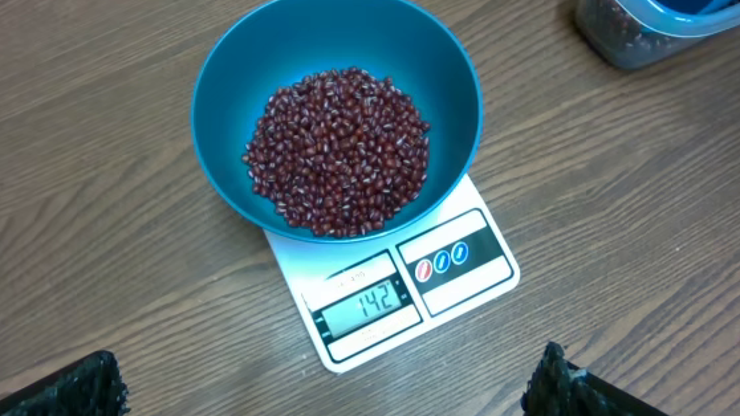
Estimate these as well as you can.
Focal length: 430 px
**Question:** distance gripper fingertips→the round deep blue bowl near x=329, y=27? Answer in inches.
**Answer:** about 10.2 in

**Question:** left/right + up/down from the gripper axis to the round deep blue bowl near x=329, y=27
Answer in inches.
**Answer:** left 0.1 in, up 2.5 in

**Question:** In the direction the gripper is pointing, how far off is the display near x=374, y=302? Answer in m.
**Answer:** about 0.172 m

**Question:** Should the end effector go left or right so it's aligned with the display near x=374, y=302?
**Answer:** right

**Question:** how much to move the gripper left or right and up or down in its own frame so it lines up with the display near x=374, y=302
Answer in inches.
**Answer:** right 1.1 in, down 4.2 in

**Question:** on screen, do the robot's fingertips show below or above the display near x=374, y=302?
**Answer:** below

